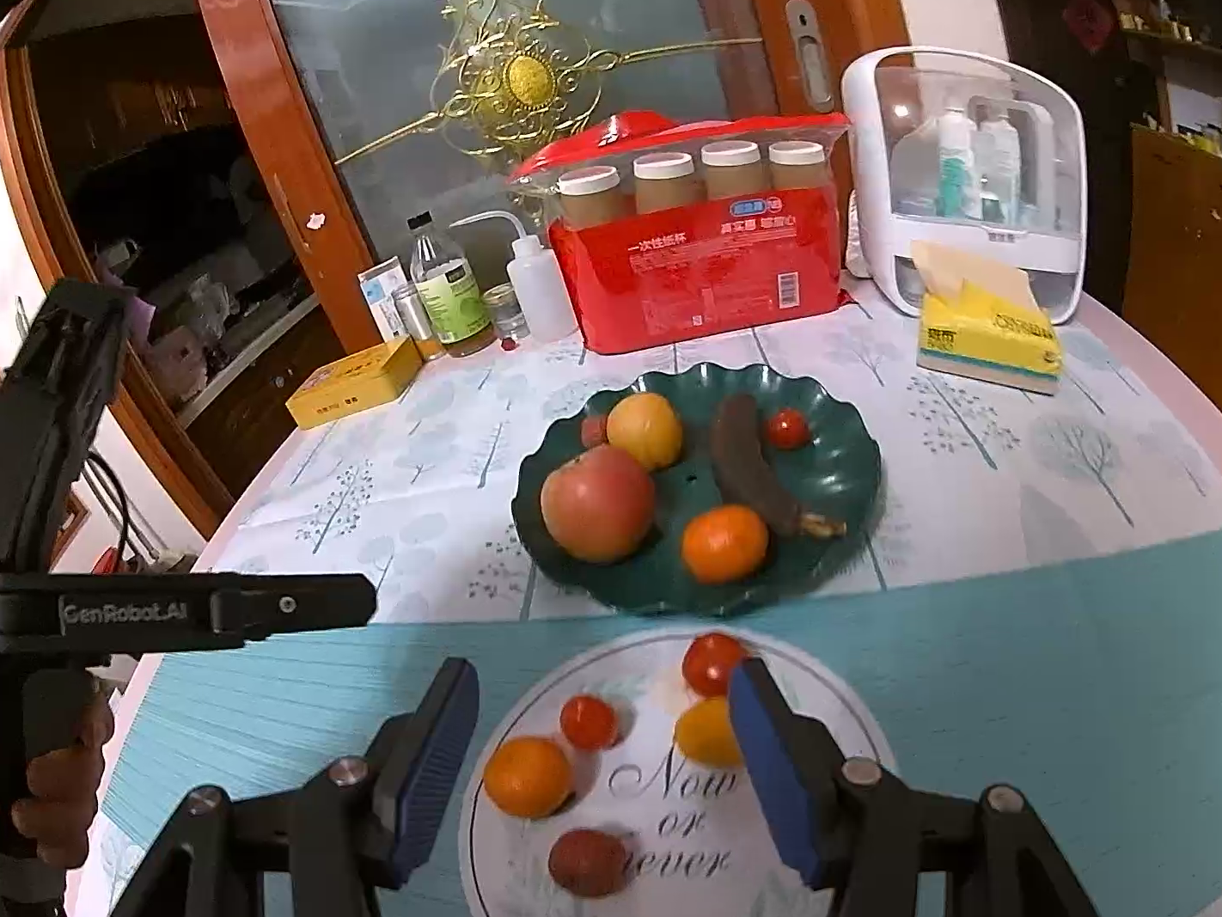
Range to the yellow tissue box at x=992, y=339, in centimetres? The camera is 32.4 cm from the yellow tissue box at x=992, y=339.
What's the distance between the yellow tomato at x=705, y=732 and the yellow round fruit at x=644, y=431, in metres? My estimate is 0.201 m.
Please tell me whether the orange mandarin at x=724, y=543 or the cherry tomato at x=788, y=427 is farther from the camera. Looks like the cherry tomato.
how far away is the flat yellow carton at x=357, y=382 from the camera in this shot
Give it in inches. Around 23.4 in.
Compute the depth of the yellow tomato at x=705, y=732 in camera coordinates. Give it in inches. The yellow tomato at x=705, y=732 sits about 8.1 in away.
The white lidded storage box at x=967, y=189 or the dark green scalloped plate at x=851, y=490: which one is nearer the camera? The dark green scalloped plate is nearer the lens.
